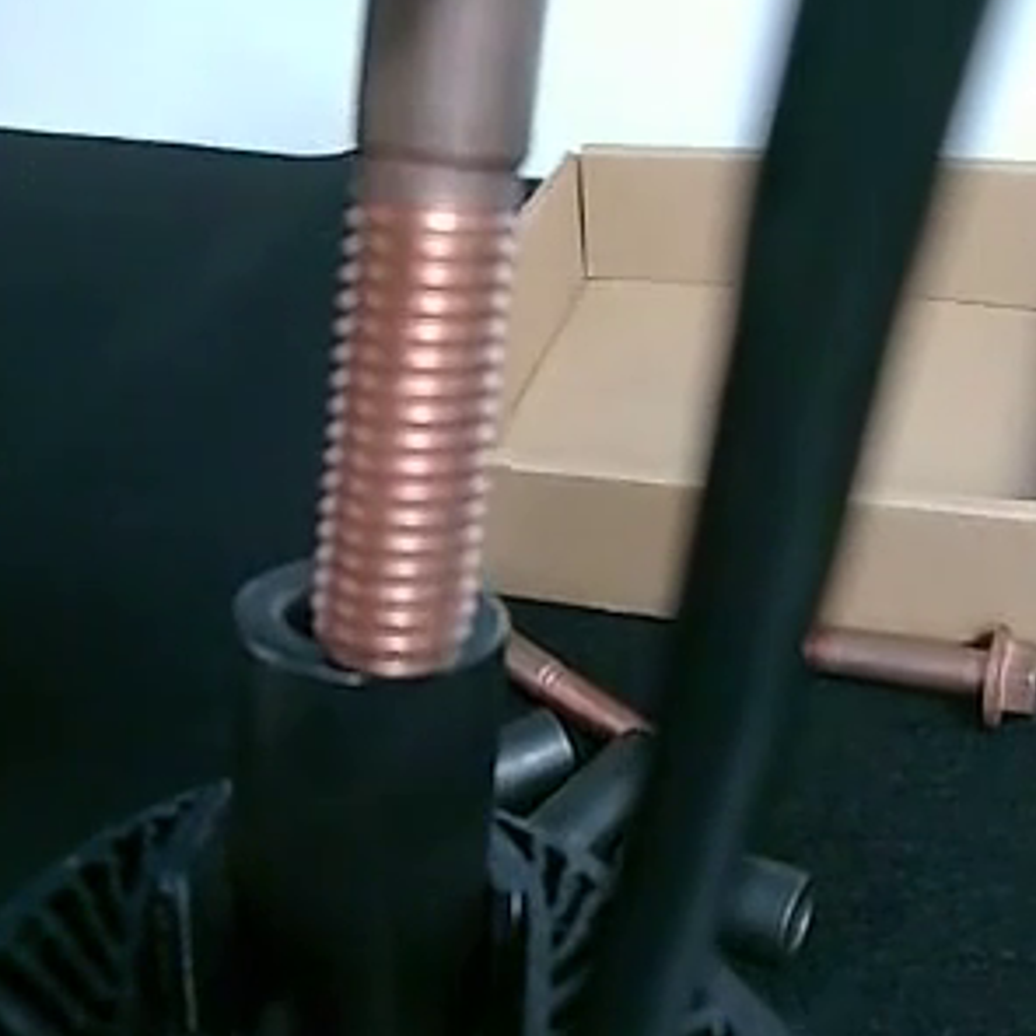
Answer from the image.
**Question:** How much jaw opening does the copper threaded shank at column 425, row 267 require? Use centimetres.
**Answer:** Roughly 1.0 centimetres.

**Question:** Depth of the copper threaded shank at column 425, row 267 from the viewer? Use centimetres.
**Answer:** Roughly 9.5 centimetres.

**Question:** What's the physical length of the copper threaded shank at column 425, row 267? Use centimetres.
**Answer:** Roughly 2.9 centimetres.

